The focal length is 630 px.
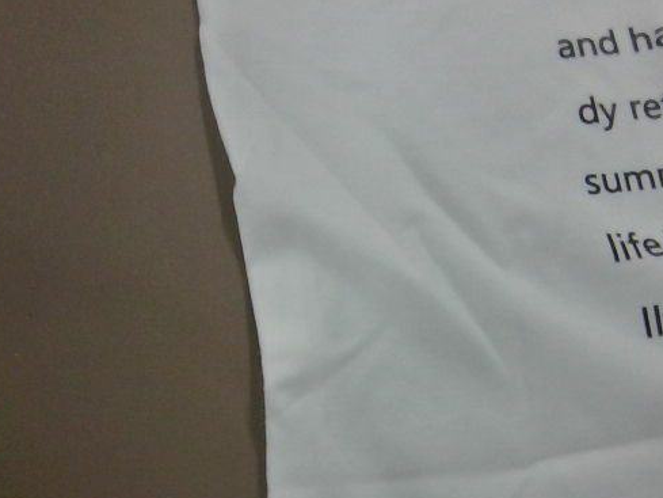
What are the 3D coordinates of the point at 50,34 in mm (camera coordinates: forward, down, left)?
(185, -63, 82)

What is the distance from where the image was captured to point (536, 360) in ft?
0.57

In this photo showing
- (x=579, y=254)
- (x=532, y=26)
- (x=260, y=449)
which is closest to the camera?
(x=260, y=449)

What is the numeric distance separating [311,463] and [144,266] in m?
0.07

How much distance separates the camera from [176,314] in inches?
6.60

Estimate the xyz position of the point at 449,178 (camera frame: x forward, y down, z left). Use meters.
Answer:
(0.186, -0.020, -0.034)

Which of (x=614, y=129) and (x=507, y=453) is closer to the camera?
(x=507, y=453)

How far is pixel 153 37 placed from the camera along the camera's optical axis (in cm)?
18.8

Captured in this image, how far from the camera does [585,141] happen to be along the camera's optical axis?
0.640ft

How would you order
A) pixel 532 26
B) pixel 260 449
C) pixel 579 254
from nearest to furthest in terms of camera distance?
pixel 260 449
pixel 579 254
pixel 532 26

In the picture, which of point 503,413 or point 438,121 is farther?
point 438,121

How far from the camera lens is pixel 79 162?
17.5cm

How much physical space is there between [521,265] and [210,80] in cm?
10.4

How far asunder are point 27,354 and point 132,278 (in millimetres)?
33

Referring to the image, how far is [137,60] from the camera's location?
0.610ft

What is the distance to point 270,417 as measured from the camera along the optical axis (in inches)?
6.40

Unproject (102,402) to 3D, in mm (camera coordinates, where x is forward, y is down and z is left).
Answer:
(159, 40, 59)

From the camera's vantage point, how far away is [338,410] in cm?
16.5

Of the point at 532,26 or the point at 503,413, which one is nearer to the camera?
the point at 503,413

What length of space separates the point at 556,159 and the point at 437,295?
0.06m

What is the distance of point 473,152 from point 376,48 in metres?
0.04

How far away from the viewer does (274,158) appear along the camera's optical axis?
18.2 cm

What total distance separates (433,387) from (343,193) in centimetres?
5.9
